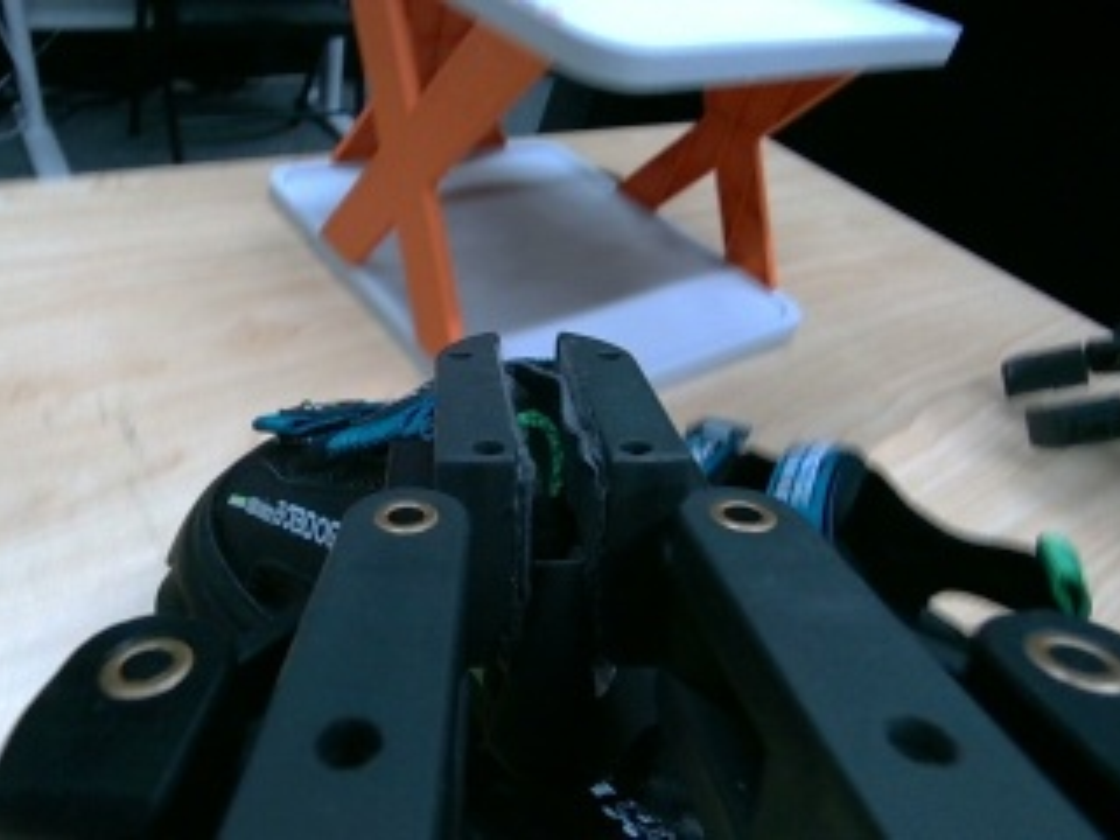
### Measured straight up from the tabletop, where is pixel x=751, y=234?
0.04 m

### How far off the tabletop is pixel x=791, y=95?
0.12 m

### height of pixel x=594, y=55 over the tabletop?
0.17 m

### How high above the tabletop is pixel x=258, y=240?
0.00 m

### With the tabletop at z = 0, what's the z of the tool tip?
0.17 m

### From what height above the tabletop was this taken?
0.23 m

